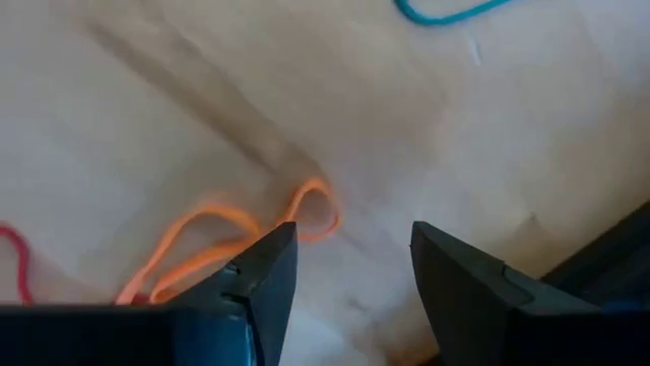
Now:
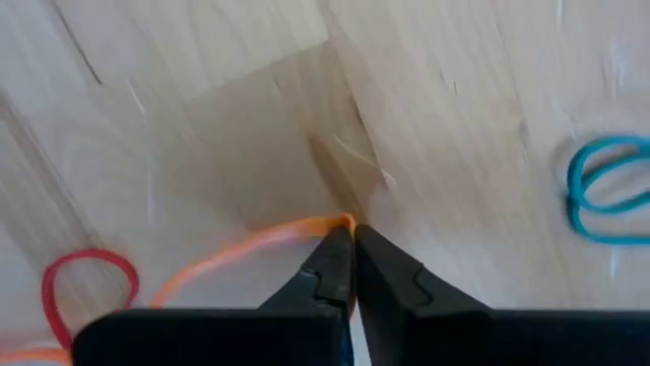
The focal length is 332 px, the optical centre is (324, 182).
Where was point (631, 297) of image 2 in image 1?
[500, 61]
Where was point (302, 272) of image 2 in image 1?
on the gripper
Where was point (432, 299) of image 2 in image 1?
on the gripper
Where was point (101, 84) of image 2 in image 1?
out of view
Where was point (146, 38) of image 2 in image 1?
out of view
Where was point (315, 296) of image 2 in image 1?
on the gripper
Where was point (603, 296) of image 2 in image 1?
[472, 70]
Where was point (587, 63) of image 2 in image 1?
out of view
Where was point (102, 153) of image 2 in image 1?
out of view
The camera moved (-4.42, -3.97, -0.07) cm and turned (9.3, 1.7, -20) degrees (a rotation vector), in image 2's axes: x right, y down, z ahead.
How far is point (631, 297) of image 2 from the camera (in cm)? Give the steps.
Same point in image 1: (500, 61)
Lens distortion: small
Corrected for the turn = (500, 61) rotated by (-9.3, -1.7, 20) degrees = (503, 181)
Parallax in x = 503 - 631 = -128 px
Pixels from centre = 503 - 324 = 179 px
Depth = (focal length · move right - pixels from centre · move ahead) / parallax = (332 · (-4.42) - 179 · (-0.07)) / (-128) = (-1467.44 - (-12.53)) / (-128) = -1454.91 / (-128) = 11.4 cm
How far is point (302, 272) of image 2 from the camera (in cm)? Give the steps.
Same point in image 1: it moves with the camera, so can't triangulate
Depth by eye ≈ 7.0 cm
